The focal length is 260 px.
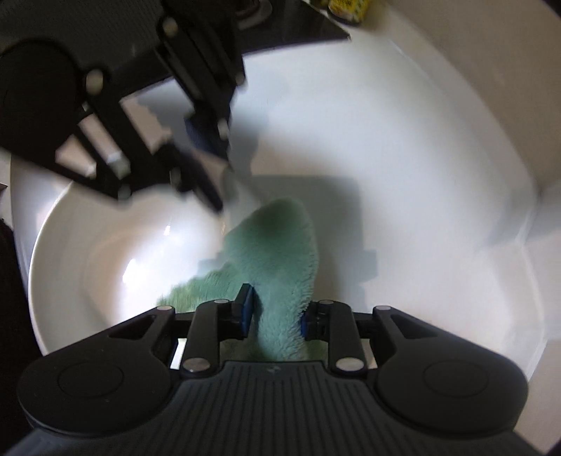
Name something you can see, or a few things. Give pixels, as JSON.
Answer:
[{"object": "fluffy green cloth", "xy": [277, 253]}]

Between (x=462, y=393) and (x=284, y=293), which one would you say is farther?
(x=284, y=293)

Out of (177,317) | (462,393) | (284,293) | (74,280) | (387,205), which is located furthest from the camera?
(387,205)

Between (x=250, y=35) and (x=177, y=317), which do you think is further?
(x=250, y=35)

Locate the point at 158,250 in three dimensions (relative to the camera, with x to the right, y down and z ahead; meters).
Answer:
(-0.090, 0.010, 0.171)

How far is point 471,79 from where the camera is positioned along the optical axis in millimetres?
236

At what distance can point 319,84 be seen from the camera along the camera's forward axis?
23.9 centimetres

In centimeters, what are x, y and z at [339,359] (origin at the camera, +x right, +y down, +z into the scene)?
(1.4, 3.2, 6.2)

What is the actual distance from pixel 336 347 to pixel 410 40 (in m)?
0.424

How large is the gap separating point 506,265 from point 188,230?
0.337 meters

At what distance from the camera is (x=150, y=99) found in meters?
0.206

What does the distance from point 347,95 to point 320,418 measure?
0.278 meters

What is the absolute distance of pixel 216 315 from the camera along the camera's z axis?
8.4cm

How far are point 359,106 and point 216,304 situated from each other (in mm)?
241

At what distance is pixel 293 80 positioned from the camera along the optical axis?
0.766 ft

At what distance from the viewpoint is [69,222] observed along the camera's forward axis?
15.7 cm

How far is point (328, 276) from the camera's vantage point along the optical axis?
184mm

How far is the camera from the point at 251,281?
0.396 feet
